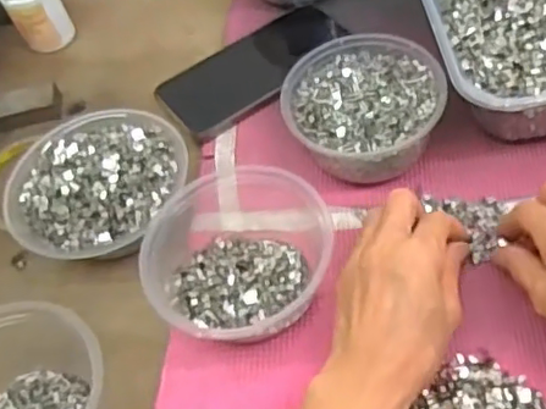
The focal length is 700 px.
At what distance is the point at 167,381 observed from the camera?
45.2cm

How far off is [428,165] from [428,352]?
170 mm

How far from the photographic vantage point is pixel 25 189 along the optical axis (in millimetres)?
511

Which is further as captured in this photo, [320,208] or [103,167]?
[103,167]

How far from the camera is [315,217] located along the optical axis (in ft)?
1.441

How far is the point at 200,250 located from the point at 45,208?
10.6cm

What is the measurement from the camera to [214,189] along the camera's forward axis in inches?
20.84

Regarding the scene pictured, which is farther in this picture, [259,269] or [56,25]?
[56,25]

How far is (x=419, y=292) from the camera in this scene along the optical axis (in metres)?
0.381

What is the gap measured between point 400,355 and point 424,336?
0.059ft

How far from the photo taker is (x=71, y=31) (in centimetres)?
66.3

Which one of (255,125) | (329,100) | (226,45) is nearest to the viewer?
(329,100)

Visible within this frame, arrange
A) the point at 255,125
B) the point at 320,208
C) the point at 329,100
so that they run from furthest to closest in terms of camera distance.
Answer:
the point at 255,125
the point at 329,100
the point at 320,208

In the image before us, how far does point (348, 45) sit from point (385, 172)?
105 millimetres

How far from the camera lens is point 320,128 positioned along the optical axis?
477 millimetres

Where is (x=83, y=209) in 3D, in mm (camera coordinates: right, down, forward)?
(-122, 2, 482)

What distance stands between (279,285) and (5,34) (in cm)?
39.5

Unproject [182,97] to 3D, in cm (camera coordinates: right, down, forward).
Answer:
(-7.3, -9.0, 58.8)

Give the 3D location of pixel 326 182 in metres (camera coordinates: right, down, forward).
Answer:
(0.041, -0.016, 0.512)

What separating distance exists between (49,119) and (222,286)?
0.261 meters

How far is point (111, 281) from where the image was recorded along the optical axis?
534 mm

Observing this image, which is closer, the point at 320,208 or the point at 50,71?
the point at 320,208

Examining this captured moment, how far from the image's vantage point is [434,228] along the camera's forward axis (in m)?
0.402
